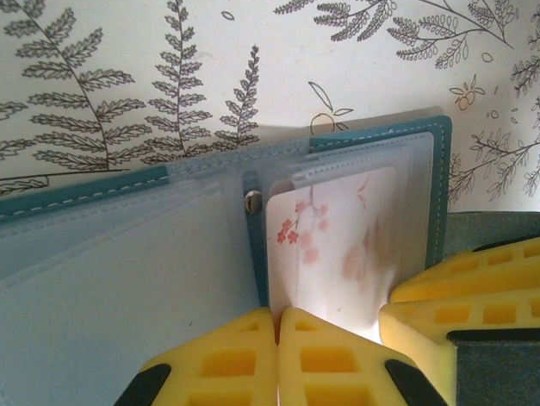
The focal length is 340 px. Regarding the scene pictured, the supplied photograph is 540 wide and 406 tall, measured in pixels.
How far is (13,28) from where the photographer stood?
0.223 feet

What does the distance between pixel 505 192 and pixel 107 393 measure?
177 mm

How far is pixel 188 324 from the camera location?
99 mm

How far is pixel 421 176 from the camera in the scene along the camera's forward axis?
0.12m

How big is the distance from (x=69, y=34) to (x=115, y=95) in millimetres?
15

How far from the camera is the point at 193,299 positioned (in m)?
0.10

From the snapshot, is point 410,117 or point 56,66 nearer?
point 56,66

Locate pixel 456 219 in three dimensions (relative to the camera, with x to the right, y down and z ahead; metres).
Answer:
(0.078, 0.007, 0.140)

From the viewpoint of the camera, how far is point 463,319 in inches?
3.77

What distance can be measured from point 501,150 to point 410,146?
0.06 meters

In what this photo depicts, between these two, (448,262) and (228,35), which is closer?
(228,35)

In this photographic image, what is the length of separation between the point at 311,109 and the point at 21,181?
0.253 feet

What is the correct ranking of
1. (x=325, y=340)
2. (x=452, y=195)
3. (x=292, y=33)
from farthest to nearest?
1. (x=452, y=195)
2. (x=292, y=33)
3. (x=325, y=340)

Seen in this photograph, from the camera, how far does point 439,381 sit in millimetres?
87

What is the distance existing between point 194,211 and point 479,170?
122 mm

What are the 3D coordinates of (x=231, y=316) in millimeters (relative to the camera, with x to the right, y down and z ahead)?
(-12, 35, 104)

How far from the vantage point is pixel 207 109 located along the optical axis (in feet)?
0.29

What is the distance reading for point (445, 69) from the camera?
0.12 meters

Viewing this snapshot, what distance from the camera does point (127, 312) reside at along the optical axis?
90mm

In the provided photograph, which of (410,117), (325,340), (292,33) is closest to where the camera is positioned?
(325,340)

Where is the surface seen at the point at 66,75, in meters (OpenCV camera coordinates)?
(-0.045, -0.028, 0.074)

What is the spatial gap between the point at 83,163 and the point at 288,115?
56 millimetres

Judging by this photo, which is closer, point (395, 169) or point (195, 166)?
point (195, 166)
